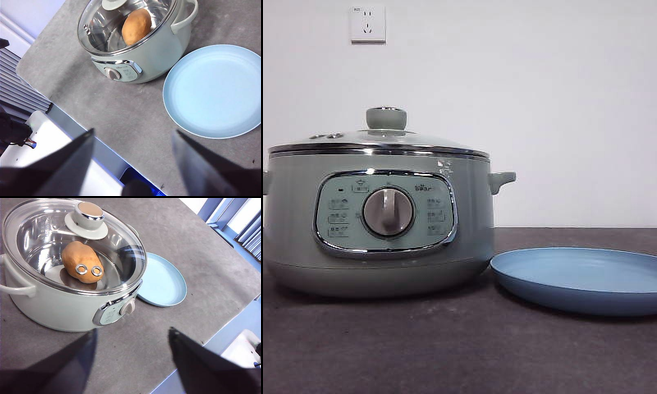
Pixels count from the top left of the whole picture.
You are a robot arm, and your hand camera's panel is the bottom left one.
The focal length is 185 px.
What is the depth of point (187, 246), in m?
0.760
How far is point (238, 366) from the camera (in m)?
0.079
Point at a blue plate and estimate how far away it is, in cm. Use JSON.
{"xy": [163, 281], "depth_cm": 56.0}
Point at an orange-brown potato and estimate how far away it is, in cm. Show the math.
Location: (82, 261)
Opposite edges: (65, 246), (99, 280)
Span in pixels = sqrt((99 - 65)^2 + (280 - 246)^2) = 48 px
True span ≈ 9.4 cm
Distance from the camera = focal length * true span / span in pixels = 185 * 9.4 / 48 = 36.2 cm
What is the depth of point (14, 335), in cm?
32.8
